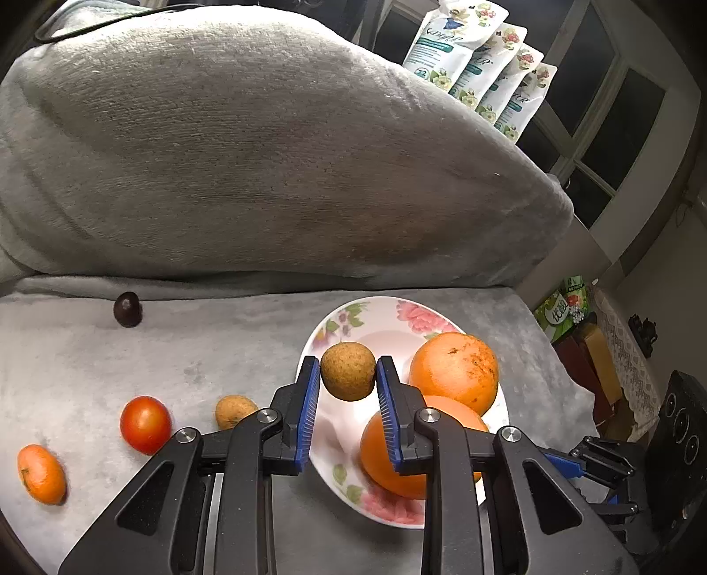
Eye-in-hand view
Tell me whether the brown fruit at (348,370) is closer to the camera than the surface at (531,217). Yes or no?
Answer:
Yes.
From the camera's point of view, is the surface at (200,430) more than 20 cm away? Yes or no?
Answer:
No.
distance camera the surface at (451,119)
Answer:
15.3 cm.
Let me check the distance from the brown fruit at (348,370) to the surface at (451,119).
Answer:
17.7 cm.
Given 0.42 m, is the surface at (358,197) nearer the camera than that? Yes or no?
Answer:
Yes.
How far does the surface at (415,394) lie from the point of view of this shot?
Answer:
9.3 cm.
